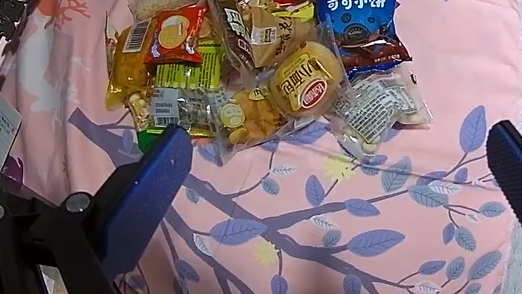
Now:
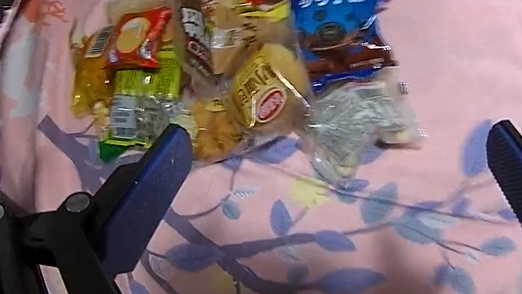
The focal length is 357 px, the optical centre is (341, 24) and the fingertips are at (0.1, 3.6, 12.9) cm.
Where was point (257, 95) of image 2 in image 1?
[302, 85]
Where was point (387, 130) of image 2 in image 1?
[405, 113]
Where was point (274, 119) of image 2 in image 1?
[315, 105]
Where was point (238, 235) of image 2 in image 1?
[278, 208]
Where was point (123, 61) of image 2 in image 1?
[166, 55]
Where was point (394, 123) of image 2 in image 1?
[410, 107]
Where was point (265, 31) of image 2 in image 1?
[298, 30]
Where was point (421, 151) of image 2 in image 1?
[429, 130]
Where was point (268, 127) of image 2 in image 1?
[308, 112]
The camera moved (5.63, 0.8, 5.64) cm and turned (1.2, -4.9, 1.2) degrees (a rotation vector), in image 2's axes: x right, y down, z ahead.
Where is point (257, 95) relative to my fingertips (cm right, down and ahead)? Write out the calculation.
Match in image 1: (302, 85)
Lens distortion: small
With the camera's turn undone = (302, 85) rotated by (-1.2, 4.9, -1.2) degrees = (334, 93)
Disparity in x = 334 - 257 = 77 px
Pixels from centre = 334 - 341 = -7 px
Depth = (focal length × move right - pixels from centre × move ahead) / disparity = (357 × 5.63 - (-7) × 5.64) / 77 = (2009.91 - (-39.48)) / 77 = 2049.39 / 77 = 26.6 cm
Right of the camera ≈ -6.4 cm
Down from the camera ≈ 5.5 cm
From the fingertips = (right, down, depth) - fingertips = (-6.4, 5.5, 26.6) - (0.1, 3.6, 12.9) = (-6.5, 1.9, 13.7) cm
Would the fingertips close on that exact spot? no
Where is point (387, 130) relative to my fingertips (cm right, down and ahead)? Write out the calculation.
Match in image 1: (405, 113)
Lens distortion: small
With the camera's turn undone = (405, 113) rotated by (-1.2, 4.9, -1.2) degrees = (440, 121)
Disparity in x = 440 - 387 = 53 px
Pixels from centre = 440 - 341 = 99 px
Depth = (focal length × move right - pixels from centre × move ahead) / disparity = (357 × 5.63 - 99 × 5.64) / 53 = (2009.91 - 558.36) / 53 = 1451.55 / 53 = 27.4 cm
Right of the camera ≈ 3.7 cm
Down from the camera ≈ 8.4 cm
From the fingertips = (right, down, depth) - fingertips = (3.7, 8.4, 27.4) - (0.1, 3.6, 12.9) = (3.6, 4.8, 14.5) cm
Would the fingertips close on that exact spot? no
